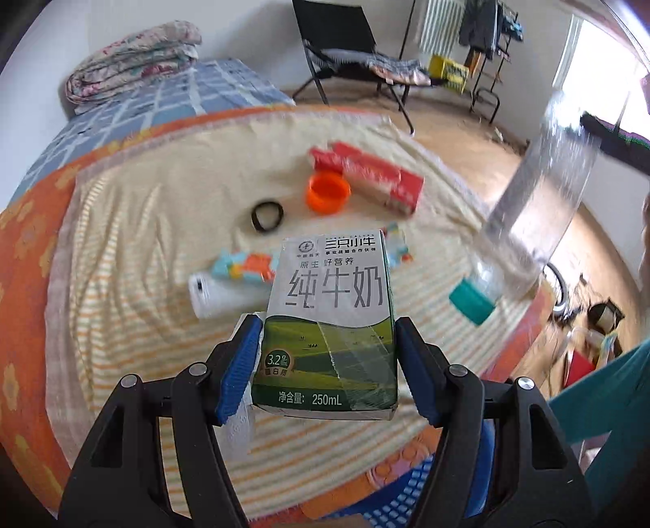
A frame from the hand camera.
Camera-to-striped cloth at 157,217 range, in centimeters?
23.0
Planning a pinch grasp: is the orange lid narrower than the 11 cm finger gap?
Yes.
